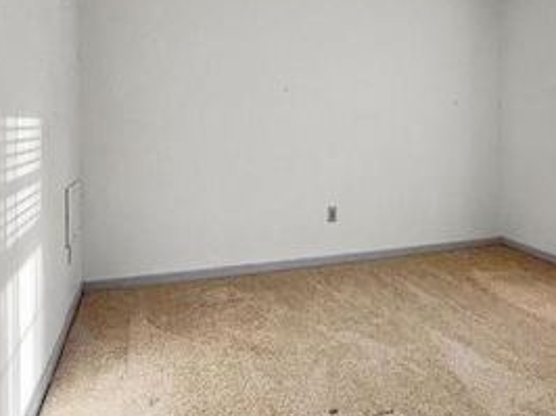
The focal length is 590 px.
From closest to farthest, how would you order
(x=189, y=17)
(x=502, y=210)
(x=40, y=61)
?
(x=40, y=61) < (x=189, y=17) < (x=502, y=210)

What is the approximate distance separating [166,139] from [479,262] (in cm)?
238

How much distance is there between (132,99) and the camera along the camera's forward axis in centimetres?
393

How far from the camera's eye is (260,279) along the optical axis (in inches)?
162

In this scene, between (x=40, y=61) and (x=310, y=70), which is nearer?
(x=40, y=61)

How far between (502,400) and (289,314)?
4.45ft

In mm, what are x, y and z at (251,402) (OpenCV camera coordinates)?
(-72, 724, 2471)

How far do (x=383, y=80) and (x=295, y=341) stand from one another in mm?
2159

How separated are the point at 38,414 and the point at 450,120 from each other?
10.9 ft

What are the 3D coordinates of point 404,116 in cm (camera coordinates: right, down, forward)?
(99, -72, 439)

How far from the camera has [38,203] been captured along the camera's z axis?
2.46m

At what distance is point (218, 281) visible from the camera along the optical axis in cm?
411

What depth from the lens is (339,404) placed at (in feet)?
7.87

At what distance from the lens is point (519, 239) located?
177 inches

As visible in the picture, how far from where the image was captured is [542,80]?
4035mm

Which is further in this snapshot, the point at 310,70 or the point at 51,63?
the point at 310,70

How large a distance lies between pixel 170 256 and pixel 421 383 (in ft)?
6.95

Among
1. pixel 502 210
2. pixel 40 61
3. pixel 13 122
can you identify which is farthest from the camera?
pixel 502 210

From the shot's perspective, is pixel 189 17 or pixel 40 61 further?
pixel 189 17

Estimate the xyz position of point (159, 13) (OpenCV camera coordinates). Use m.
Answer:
(-0.75, -1.29, 3.87)

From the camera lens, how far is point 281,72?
4102 millimetres

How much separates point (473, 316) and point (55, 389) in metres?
2.00

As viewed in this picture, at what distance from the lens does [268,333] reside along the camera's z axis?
3156mm
